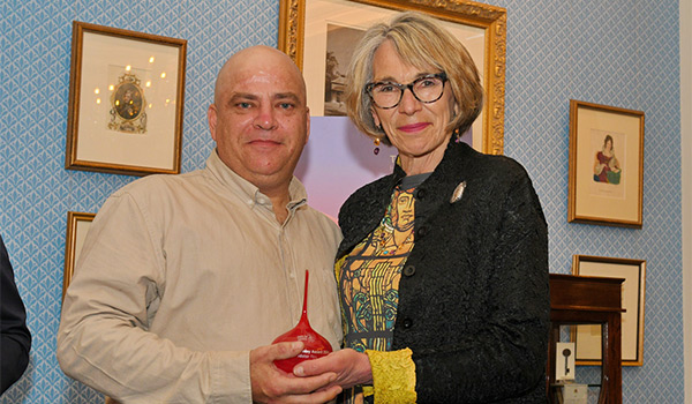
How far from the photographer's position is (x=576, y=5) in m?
4.25

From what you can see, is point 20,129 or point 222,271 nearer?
point 222,271

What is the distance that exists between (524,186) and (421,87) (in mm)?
416

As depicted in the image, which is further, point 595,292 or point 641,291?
point 641,291

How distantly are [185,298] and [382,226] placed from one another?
0.58 m

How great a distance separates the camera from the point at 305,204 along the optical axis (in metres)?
2.53

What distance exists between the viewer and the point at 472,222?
6.73 ft

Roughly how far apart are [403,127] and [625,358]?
7.74ft

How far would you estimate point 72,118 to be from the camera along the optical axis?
10.1ft

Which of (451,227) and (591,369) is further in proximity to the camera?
(591,369)

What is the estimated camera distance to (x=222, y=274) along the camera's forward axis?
2.11 meters

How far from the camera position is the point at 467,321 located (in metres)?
2.00

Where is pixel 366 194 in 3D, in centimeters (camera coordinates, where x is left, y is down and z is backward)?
(-6, -2, -251)

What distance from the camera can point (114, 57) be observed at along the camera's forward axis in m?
3.20

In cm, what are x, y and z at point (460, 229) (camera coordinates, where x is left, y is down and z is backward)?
(-28, 7, -205)

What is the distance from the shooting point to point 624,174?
4.19 metres

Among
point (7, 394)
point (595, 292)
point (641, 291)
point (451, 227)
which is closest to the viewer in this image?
point (451, 227)

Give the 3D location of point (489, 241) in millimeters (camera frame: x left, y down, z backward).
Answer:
(-347, 96, -2004)

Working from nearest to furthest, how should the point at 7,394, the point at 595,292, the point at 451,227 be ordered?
1. the point at 451,227
2. the point at 7,394
3. the point at 595,292

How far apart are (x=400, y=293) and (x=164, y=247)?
0.60m

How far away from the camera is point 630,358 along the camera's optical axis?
13.4 ft

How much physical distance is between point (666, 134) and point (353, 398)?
283 centimetres

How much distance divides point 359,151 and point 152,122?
834 mm
